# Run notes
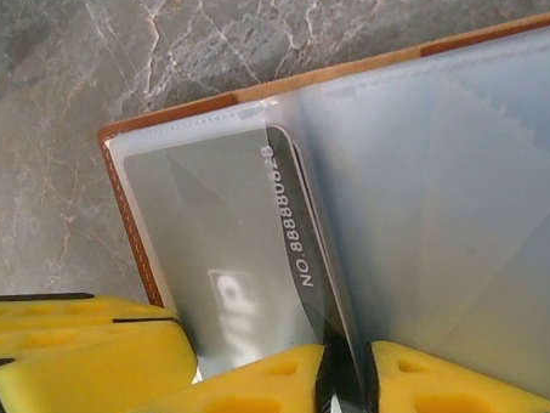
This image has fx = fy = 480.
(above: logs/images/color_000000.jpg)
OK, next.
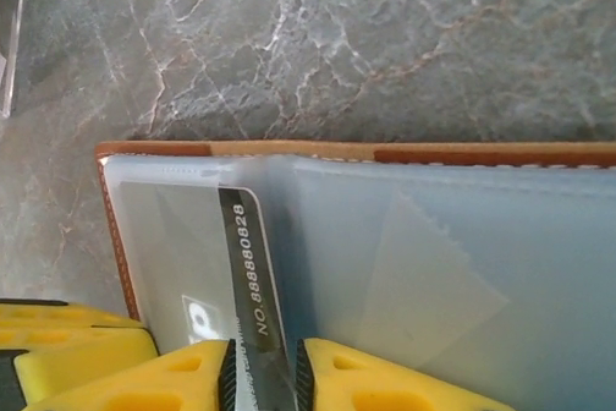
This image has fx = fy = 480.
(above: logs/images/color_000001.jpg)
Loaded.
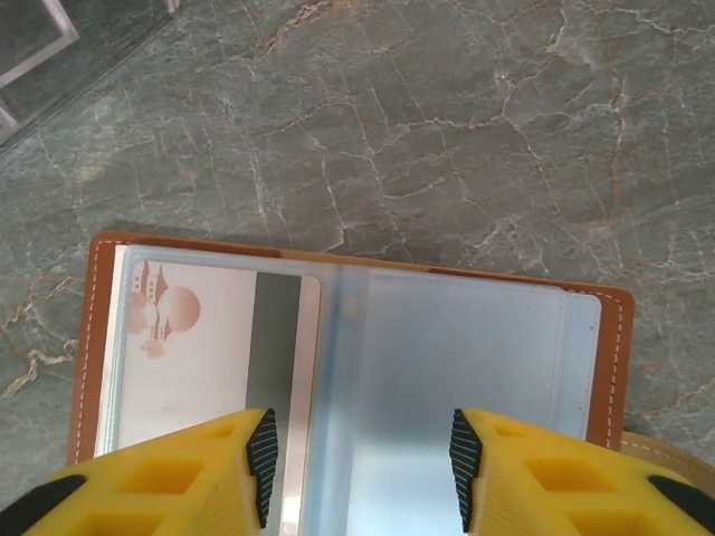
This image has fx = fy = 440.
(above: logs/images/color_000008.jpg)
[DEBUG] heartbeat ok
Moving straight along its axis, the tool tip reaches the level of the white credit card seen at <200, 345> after 3.3 centimetres.
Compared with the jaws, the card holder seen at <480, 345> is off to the right.
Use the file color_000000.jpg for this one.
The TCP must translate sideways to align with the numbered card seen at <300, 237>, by 0.9 centimetres to the left.
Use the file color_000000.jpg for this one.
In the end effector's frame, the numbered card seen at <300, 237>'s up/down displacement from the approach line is 2.6 centimetres up.
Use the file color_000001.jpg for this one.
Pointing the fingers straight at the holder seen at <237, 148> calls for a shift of 0.7 centimetres to the left and 3.2 centimetres up.
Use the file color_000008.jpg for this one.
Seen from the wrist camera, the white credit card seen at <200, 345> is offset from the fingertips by 4.6 centimetres to the left.
